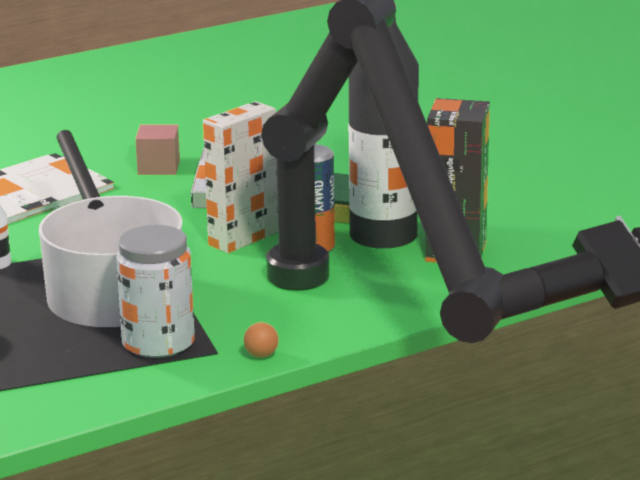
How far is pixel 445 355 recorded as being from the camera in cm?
355.2

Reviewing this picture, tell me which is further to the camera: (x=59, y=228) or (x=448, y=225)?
(x=59, y=228)

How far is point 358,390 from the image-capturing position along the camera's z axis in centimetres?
343.5

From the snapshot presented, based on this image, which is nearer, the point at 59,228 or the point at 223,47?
the point at 59,228

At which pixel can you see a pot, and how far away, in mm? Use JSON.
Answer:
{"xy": [93, 231], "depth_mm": 2318}

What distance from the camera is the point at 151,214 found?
7.559 feet

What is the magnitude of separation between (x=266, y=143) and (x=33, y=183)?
48.8 centimetres

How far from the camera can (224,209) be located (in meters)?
2.358

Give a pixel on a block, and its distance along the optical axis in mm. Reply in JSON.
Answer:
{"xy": [157, 149], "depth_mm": 2604}

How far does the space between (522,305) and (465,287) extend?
0.072m

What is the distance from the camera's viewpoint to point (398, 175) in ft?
7.713

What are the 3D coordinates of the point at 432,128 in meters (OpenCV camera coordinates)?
(0.137, -0.135, 2.275)

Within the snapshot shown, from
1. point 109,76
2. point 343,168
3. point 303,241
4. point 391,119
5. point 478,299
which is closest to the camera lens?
point 478,299

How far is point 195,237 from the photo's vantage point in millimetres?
2429

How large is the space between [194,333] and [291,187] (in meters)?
0.214

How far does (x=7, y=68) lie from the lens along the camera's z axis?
303.3 cm

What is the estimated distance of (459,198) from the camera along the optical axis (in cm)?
230.6

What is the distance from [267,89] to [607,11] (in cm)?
68.8

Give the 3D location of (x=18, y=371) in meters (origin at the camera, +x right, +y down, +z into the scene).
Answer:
(-0.339, 0.148, 2.103)
